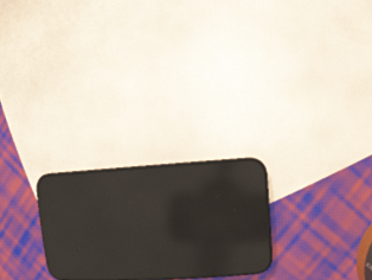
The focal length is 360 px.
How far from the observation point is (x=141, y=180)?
208 millimetres

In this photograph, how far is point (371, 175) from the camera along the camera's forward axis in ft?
0.661

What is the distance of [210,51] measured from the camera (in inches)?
8.45

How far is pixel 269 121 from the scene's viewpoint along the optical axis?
209 millimetres

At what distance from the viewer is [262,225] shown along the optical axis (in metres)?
0.200

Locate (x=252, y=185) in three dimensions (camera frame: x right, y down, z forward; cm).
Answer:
(3.8, 2.6, 20.1)

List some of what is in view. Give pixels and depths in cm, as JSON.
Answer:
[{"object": "phone", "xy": [157, 221], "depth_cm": 20.6}]

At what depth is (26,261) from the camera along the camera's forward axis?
225 millimetres

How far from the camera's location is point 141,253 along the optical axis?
0.207 m

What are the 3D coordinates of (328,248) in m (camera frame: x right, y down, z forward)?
(0.087, 0.066, 0.203)

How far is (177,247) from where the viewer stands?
0.672 feet
